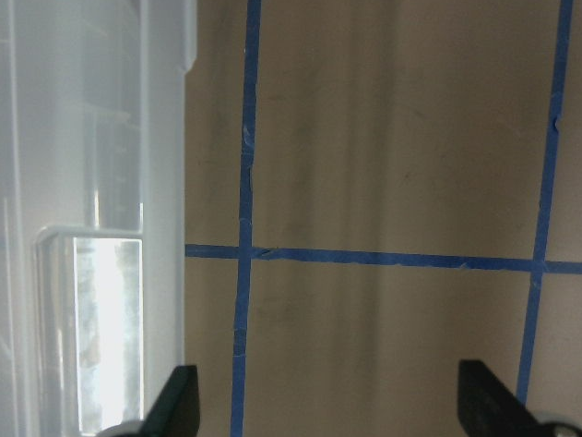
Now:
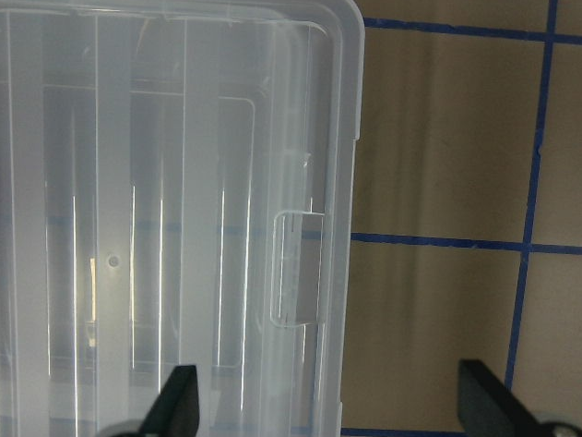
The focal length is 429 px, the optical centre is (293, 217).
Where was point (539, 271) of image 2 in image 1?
[556, 300]
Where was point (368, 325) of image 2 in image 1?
[311, 381]
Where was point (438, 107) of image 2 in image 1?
[407, 61]
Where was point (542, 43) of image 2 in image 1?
out of view
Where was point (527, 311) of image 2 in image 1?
[539, 358]
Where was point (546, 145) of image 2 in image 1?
[567, 117]
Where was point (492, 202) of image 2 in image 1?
[488, 202]
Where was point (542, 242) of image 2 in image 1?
[561, 259]
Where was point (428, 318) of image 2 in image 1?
[397, 369]
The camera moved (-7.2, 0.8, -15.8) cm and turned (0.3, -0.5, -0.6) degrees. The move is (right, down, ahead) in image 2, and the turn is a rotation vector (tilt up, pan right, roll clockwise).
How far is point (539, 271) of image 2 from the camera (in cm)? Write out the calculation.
In image 1: (556, 300)
Lens distortion: small
Without the rotation = (556, 300) rotated by (-0.3, 0.5, 0.6) degrees = (561, 306)
Shift in y = 306 - 271 = 35 px
Pixels from centre = 306 - 217 = 89 px
Depth = (focal length * move down - pixels from centre * move ahead) / shift = (429 * 0.8 - 89 * (-15.8)) / 35 = (343.2 - (-1406.2)) / 35 = 1749.4 / 35 = 50.0 cm
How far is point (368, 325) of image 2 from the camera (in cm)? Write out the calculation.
In image 1: (311, 381)
Lens distortion: small
Without the rotation = (311, 381) rotated by (-0.3, 0.5, 0.6) degrees = (313, 384)
Shift in y = 384 - 325 = 59 px
Pixels from centre = 384 - 217 = 167 px
Depth = (focal length * move down - pixels from centre * move ahead) / shift = (429 * 0.8 - 167 * (-15.8)) / 59 = (343.2 - (-2638.6)) / 59 = 2981.8 / 59 = 50.5 cm
